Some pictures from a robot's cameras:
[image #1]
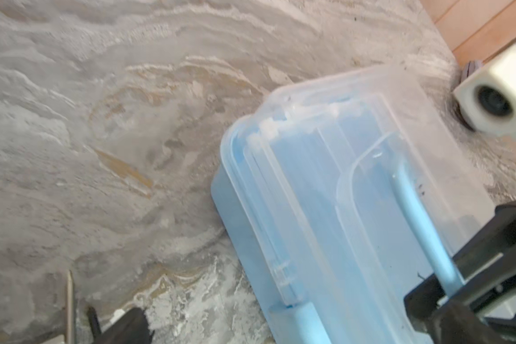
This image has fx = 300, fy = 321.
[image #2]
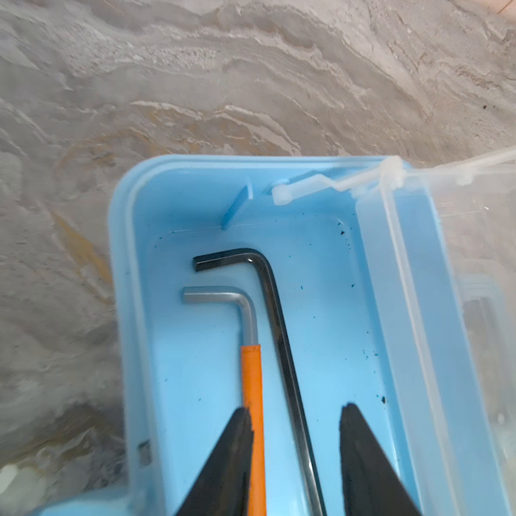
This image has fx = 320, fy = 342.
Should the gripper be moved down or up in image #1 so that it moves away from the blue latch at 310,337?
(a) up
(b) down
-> (a)
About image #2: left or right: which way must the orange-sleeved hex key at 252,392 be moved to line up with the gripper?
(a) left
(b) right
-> (b)
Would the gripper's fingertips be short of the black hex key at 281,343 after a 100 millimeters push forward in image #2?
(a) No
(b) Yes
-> (a)
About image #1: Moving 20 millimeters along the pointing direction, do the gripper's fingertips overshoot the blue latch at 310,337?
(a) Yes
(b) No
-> (b)
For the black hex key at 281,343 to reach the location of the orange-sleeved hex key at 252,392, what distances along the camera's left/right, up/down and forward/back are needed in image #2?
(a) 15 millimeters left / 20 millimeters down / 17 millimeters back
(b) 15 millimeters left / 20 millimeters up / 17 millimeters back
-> (a)
